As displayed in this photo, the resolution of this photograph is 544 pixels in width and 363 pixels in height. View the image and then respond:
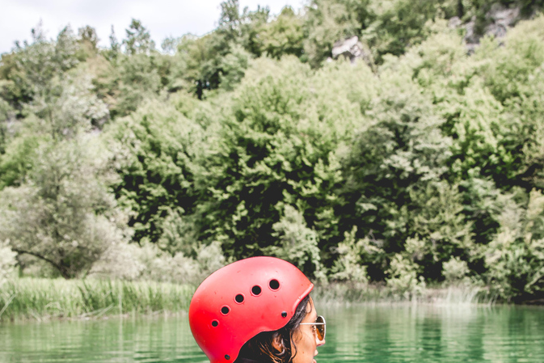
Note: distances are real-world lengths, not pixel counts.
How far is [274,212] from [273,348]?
35926 mm

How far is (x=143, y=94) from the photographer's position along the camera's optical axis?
6322 cm

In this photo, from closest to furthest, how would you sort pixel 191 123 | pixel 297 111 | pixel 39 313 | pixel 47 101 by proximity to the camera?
pixel 39 313
pixel 47 101
pixel 297 111
pixel 191 123

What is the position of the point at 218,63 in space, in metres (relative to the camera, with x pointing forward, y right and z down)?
(65.07, -5.92, -13.09)

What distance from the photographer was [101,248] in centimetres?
2591

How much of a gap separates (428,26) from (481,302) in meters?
34.4

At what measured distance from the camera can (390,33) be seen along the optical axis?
63288mm

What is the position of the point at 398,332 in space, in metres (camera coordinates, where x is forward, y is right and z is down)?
(13.95, 3.01, 3.59)

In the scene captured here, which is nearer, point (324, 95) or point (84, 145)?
point (84, 145)

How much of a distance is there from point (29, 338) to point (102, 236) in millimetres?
13072

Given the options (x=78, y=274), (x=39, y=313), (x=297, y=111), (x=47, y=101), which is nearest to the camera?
(x=39, y=313)

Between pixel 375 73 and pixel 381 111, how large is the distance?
2877cm

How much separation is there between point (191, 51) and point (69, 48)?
41657mm

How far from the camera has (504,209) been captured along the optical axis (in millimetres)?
32339

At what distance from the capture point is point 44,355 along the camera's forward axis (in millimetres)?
10408

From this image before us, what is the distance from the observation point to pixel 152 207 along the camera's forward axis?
146 feet

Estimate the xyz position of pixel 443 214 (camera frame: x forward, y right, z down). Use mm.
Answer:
(32342, 9400, 1820)

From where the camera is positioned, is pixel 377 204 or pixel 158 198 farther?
pixel 158 198

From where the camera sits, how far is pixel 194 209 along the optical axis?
42.6m

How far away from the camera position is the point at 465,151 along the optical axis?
116 ft

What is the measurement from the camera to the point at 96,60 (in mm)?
78294

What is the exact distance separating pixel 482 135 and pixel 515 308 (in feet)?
41.5

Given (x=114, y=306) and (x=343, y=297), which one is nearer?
(x=114, y=306)
